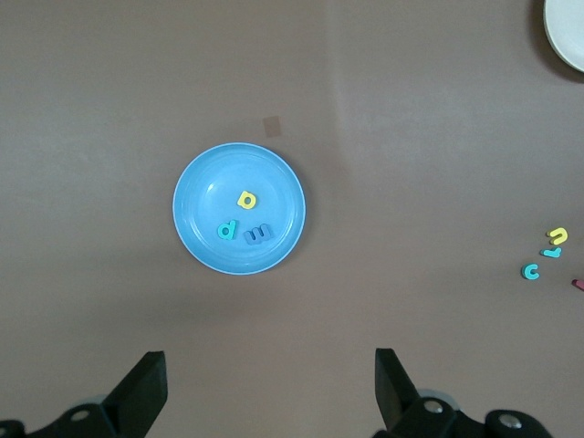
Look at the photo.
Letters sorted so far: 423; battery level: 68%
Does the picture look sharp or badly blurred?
Fairly sharp
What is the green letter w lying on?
The w is blue, not green; it's on a plate
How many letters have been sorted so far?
So far, 423 letters have been sorted.
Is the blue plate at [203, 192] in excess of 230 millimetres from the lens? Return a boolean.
true
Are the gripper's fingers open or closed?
Open, set wide apart
